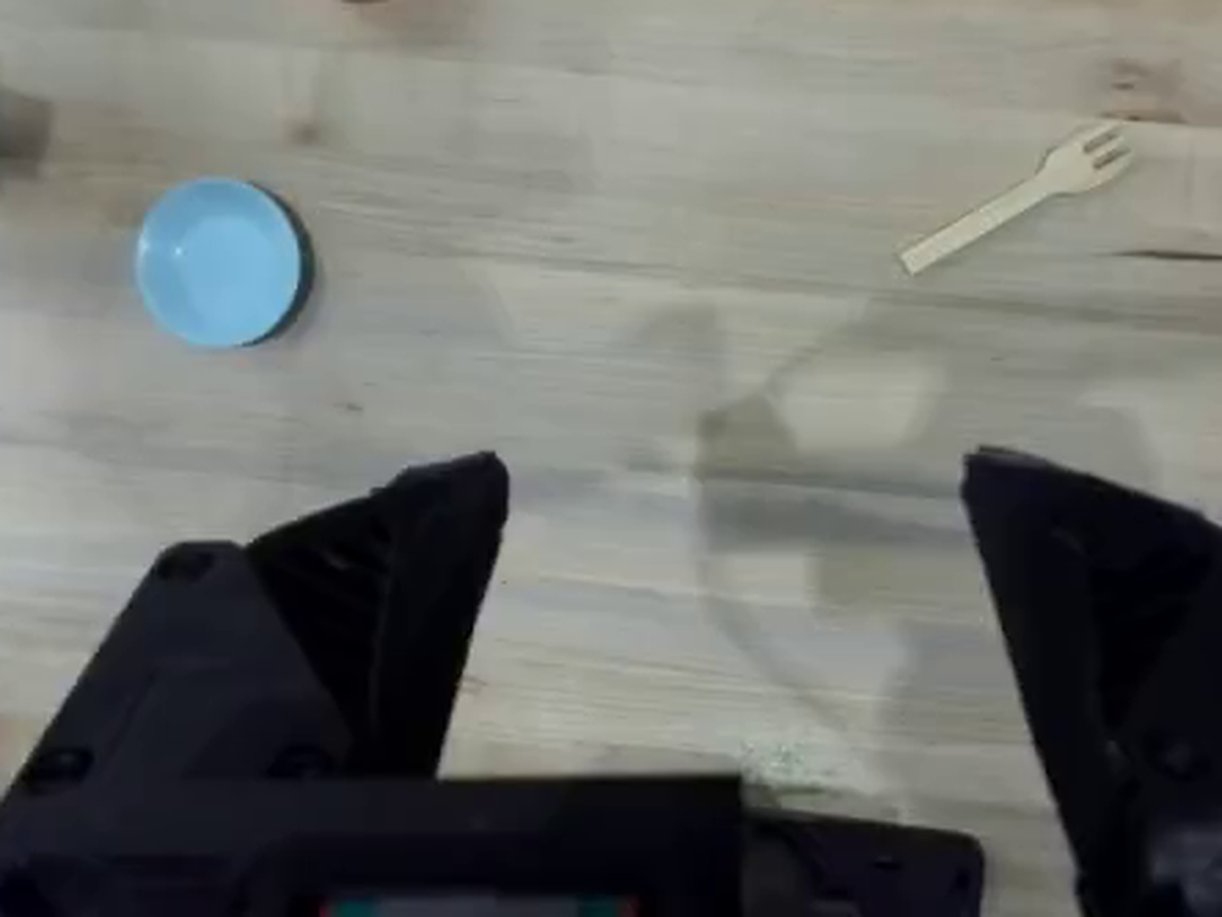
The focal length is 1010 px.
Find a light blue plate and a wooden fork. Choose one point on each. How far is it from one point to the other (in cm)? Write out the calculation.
Light blue plate: at (216, 254), depth: about 47.6 cm
Wooden fork: at (1085, 161), depth: about 45.2 cm
Offset in the image plane: about 40.5 cm
Depth offset = 47.6 - 45.2 = 2.4 cm
Straight-line distance = sqrt(offset in the image plane^2 + depth offset^2) = sqrt(40.5^2 + 2.4^2) = 40.6 cm
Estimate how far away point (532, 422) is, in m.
0.477
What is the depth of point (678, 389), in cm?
47.2
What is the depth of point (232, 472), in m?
0.485
